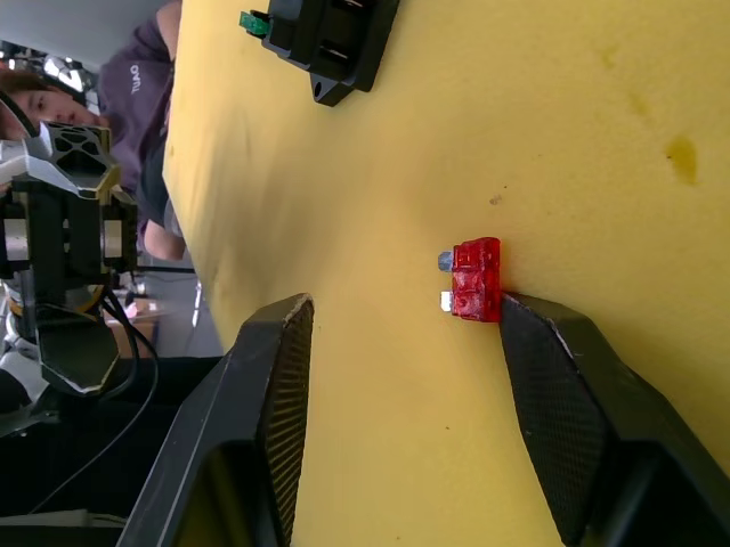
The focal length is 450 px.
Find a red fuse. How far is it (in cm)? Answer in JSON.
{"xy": [472, 299], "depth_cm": 10.0}
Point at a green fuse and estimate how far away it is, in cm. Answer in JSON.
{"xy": [249, 22], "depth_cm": 14.7}
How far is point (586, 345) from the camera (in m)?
0.069
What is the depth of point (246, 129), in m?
0.251
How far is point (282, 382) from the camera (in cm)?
6.9
